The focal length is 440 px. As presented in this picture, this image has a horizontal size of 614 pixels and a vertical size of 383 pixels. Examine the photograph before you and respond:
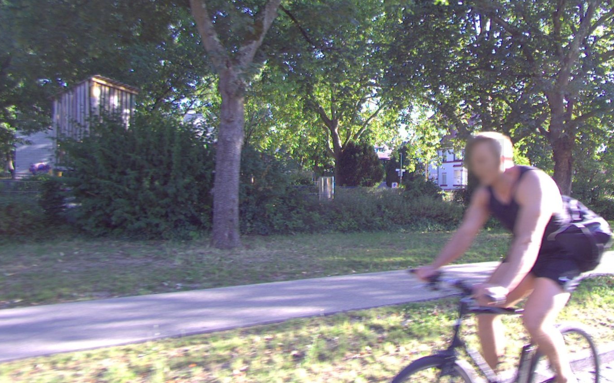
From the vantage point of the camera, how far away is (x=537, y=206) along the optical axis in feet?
7.98

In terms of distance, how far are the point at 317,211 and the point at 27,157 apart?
2015 inches

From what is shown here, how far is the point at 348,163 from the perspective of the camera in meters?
32.2

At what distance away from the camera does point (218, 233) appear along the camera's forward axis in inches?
320

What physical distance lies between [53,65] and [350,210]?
283 inches

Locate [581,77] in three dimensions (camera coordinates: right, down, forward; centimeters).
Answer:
(716, -286, 1072)

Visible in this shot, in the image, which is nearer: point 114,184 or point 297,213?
point 114,184

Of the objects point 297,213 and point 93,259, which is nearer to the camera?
point 93,259

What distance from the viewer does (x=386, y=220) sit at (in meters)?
11.5

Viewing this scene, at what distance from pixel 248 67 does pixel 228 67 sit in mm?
709

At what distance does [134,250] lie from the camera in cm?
749

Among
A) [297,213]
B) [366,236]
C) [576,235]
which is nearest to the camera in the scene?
[576,235]

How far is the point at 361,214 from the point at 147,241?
5.03m

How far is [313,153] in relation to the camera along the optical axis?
56983mm

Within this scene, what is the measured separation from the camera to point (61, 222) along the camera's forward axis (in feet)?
30.5

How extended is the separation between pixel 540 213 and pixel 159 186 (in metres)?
7.66

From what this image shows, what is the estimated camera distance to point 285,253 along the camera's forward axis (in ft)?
24.8

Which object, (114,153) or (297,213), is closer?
(114,153)

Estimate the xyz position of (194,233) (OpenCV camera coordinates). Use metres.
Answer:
(-2.21, 0.79, 9.13)

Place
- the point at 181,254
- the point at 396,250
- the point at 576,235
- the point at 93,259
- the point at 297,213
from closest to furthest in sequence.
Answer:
the point at 576,235 < the point at 93,259 < the point at 181,254 < the point at 396,250 < the point at 297,213

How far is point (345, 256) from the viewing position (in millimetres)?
7675

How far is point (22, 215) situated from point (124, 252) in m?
2.57

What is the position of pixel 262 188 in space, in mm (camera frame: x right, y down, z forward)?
(-949, -63, 9966)
